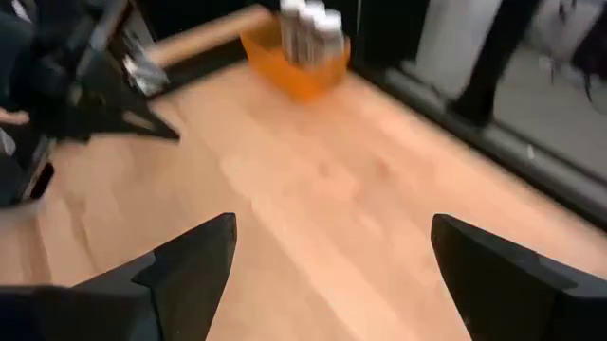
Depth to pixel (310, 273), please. 0.344 metres
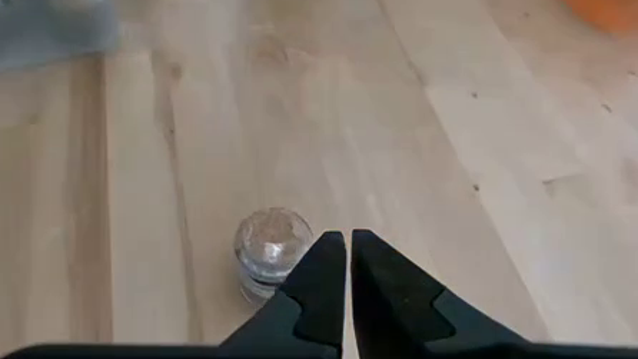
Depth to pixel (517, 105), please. 0.354 metres
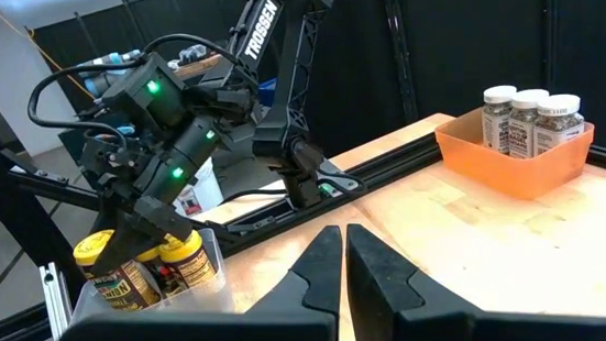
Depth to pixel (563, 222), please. 0.413 metres
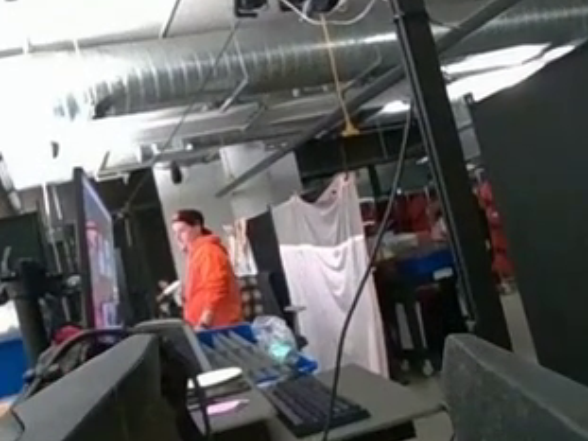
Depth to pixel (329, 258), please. 4.593 metres
